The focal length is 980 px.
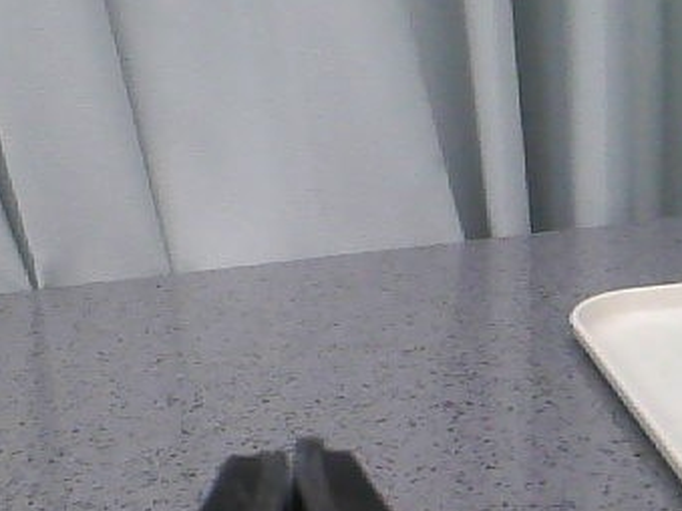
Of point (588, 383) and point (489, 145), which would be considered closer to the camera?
point (588, 383)

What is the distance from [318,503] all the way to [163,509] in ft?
0.83

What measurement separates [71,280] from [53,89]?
124mm

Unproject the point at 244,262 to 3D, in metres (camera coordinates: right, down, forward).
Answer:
(-0.063, 0.005, 0.644)

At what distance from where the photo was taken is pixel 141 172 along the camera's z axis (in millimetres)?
620

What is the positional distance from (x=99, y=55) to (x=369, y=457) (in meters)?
0.34

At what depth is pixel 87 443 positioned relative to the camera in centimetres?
40.0

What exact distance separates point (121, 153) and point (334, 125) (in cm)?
13.4

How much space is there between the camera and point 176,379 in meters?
0.46

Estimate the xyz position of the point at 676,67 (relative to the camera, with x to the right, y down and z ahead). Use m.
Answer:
(0.215, -0.120, 0.655)

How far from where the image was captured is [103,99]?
23.60 inches

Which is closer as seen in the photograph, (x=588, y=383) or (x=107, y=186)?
(x=588, y=383)

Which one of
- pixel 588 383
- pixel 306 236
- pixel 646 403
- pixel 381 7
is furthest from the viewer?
pixel 306 236

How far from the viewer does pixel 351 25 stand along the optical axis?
0.60m

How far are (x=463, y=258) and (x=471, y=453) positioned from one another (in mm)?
252

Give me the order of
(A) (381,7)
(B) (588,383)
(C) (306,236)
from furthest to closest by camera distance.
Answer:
(C) (306,236)
(A) (381,7)
(B) (588,383)

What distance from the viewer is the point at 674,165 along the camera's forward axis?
2.210 feet

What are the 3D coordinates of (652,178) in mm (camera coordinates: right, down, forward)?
(207, -51, 673)

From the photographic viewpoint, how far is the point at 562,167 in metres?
0.66

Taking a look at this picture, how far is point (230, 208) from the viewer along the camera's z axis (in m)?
0.63

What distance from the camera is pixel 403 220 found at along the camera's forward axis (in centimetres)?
63.9

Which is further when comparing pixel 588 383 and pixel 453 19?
pixel 453 19

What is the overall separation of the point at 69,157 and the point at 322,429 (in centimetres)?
30.0
